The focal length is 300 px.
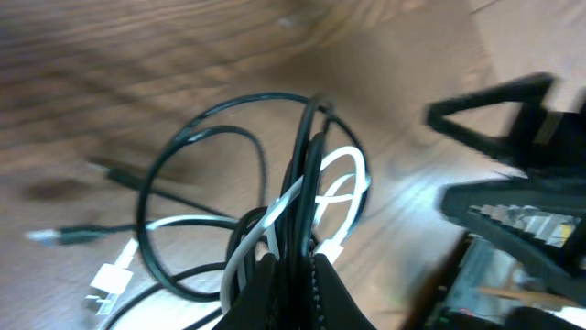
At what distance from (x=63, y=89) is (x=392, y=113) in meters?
0.40

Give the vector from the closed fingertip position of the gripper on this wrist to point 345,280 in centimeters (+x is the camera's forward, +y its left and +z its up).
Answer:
(26.1, -6.1, -10.5)

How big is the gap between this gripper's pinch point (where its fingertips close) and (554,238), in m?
0.12

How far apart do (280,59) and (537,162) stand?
262 millimetres

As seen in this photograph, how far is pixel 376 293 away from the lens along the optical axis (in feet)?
1.26

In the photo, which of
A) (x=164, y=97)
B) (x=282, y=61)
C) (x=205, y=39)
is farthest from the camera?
(x=282, y=61)

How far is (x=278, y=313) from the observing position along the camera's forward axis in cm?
8.2

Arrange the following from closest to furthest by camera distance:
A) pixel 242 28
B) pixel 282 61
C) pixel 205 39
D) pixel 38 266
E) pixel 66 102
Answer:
pixel 38 266 < pixel 66 102 < pixel 205 39 < pixel 242 28 < pixel 282 61

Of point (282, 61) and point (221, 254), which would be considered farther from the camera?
point (282, 61)

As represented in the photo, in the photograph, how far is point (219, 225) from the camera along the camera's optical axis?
27.9cm

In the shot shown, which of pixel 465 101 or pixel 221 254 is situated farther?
pixel 221 254

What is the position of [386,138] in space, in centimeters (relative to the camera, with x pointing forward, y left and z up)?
(43.5, -13.4, 3.9)

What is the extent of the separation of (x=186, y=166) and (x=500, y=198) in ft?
0.77

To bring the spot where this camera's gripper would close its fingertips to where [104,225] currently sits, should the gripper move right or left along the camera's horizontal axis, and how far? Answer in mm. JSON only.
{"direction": "left", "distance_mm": 147}

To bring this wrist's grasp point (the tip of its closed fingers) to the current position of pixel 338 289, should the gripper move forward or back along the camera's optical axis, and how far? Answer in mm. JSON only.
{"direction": "back", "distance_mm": 25}

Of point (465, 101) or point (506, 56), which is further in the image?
point (506, 56)

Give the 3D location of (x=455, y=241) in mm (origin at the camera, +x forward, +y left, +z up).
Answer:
(502, -272, -129)

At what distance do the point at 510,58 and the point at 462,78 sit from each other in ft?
0.57

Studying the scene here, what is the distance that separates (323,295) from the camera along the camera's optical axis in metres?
0.07

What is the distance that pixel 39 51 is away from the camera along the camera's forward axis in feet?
0.72

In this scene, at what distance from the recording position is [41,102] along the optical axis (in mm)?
217

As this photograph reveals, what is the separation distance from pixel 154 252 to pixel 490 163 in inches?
25.45

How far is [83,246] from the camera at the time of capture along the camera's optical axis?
0.22 meters

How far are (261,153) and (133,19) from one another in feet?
0.55

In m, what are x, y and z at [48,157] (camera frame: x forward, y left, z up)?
(0.215, 0.180, 0.006)

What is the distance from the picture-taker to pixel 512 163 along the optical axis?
0.702ft

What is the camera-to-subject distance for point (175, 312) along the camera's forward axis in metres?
0.25
